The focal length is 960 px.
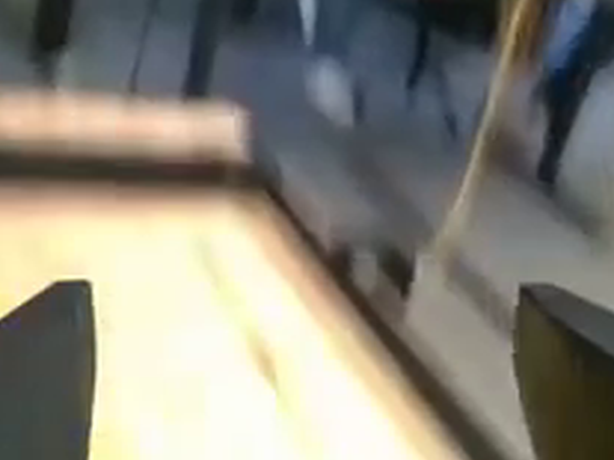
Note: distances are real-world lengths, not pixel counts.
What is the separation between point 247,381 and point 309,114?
9.803 feet

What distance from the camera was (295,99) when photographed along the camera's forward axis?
11.478 ft

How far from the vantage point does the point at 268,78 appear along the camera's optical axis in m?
3.451

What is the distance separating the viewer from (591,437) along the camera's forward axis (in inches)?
3.61

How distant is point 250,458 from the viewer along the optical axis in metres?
0.530

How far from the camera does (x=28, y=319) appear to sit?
0.094 meters

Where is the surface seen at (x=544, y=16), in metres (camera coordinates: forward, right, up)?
(3.562, 0.860, 0.788)

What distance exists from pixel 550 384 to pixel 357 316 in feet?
1.950

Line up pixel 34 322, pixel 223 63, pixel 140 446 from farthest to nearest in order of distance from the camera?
pixel 223 63, pixel 140 446, pixel 34 322

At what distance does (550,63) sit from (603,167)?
434 mm

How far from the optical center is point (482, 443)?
57.6 centimetres

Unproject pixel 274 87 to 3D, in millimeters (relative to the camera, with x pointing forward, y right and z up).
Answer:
(3462, -125, 518)

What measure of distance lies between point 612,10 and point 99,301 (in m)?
3.147

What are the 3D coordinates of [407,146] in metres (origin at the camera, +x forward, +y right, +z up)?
(3.590, 0.362, 0.312)

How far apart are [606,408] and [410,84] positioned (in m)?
3.583

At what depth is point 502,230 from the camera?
3170mm

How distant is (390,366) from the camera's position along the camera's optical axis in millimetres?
646

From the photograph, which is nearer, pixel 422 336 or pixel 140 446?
pixel 140 446

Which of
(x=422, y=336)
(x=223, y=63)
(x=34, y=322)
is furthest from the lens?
(x=223, y=63)

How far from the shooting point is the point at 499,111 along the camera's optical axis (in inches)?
143.03

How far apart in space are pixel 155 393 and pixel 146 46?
2811 mm

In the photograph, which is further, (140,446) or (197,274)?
(197,274)
